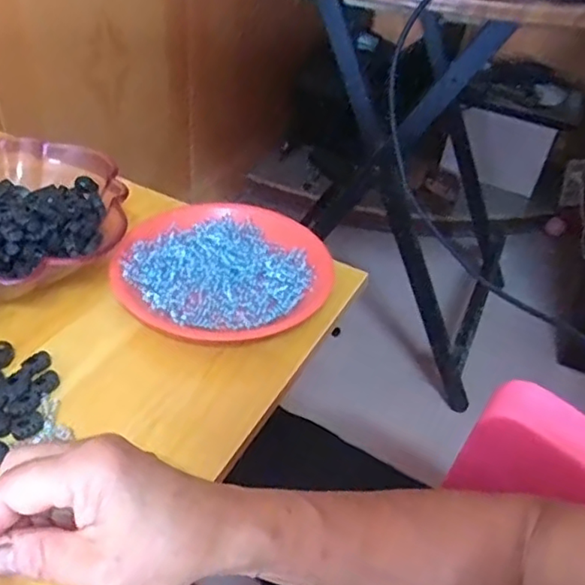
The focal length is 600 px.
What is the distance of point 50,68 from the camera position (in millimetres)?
879

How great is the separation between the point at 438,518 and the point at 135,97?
1.072 m

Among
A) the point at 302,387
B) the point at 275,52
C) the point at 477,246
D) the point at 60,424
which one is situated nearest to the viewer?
the point at 60,424

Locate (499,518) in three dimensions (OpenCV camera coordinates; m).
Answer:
(0.118, 0.129, 0.342)

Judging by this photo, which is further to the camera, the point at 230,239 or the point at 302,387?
the point at 302,387

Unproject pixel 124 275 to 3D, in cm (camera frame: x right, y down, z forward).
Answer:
(-14.7, -1.4, 52.5)

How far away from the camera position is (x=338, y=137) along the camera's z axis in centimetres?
145.6

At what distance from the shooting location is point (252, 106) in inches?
58.57

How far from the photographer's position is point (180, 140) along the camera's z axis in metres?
1.290

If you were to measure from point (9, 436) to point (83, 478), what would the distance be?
0.192 meters

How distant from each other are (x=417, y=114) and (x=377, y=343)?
1.818ft

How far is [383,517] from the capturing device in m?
0.323

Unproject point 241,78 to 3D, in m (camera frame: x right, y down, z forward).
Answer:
(-0.122, -0.510, 1.434)

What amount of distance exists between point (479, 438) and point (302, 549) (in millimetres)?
228

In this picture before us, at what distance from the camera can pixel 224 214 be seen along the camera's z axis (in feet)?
1.979

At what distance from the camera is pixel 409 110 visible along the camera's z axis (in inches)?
54.62

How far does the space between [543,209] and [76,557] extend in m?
1.532

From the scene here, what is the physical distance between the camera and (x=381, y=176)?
149.3cm

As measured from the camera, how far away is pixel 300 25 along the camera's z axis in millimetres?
1214

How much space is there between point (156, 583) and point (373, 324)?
3.296ft

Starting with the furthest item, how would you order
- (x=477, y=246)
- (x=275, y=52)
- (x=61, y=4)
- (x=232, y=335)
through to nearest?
(x=477, y=246)
(x=275, y=52)
(x=61, y=4)
(x=232, y=335)

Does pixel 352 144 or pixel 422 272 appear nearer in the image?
pixel 422 272

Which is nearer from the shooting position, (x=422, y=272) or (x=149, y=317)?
(x=149, y=317)
